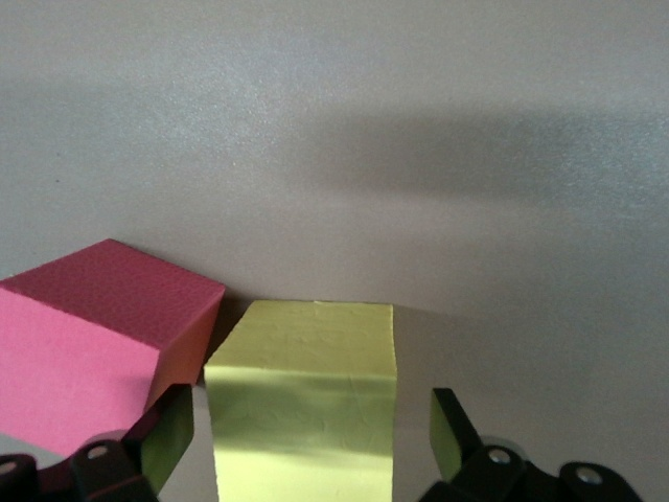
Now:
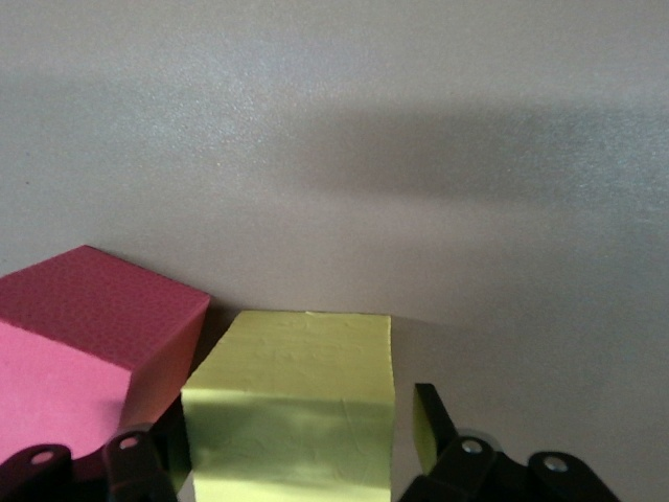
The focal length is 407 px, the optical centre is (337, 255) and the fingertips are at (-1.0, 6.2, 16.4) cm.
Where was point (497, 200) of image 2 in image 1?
[491, 197]
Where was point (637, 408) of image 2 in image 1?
[622, 392]
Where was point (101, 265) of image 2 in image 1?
[126, 257]
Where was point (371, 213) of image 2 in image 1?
[375, 210]
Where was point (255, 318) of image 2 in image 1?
[267, 306]
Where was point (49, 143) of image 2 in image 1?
[78, 145]
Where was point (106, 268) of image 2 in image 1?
[130, 259]
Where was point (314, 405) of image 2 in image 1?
[324, 382]
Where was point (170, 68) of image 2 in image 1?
[191, 75]
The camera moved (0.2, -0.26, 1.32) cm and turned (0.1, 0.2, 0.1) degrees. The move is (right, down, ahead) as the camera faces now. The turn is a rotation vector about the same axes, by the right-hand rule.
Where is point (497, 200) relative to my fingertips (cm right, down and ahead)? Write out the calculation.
Same point in image 1: (491, 197)
Lens distortion: small
Without the rotation = (491, 197) rotated by (-0.1, -0.2, -0.1) degrees = (489, 198)
Parallax in x = 489 - 497 = -8 px, too small to triangulate
Depth ≈ 15.3 cm
Right of the camera = (x - centre x) · depth / focal length = (497 - 337) · 15.3 / 407 = 6.0 cm
Down from the camera = (y - centre y) · depth / focal length = (200 - 255) · 15.3 / 407 = -2.1 cm
Offset = (right, down, depth) - fingertips = (6.0, -2.1, 15.3) - (-1.0, 6.2, 16.4) = (7.0, -8.3, -1.1) cm
Between the fingers? no
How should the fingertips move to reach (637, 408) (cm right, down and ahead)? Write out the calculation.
Same point in image 1: (622, 392)
Lens distortion: small
Without the rotation = (622, 392) rotated by (-0.1, -0.2, -0.1) degrees = (620, 392)
Parallax in x = 620 - 637 = -17 px
Pixels from centre = 620 - 337 = 283 px
Depth = (focal length · move right - pixels from centre · move ahead) / parallax = (407 · 0.2 - 283 · 1.32) / (-17) = (81.4 - 373.56) / (-17) = -292.16 / (-17) = 17.2 cm
Right of the camera = (x - centre x) · depth / focal length = (637 - 337) · 17.2 / 407 = 12.7 cm
Down from the camera = (y - centre y) · depth / focal length = (408 - 255) · 17.2 / 407 = 6.5 cm
Offset = (right, down, depth) - fingertips = (12.7, 6.5, 17.2) - (-1.0, 6.2, 16.4) = (13.7, 0.3, 0.8) cm
Between the fingers? no
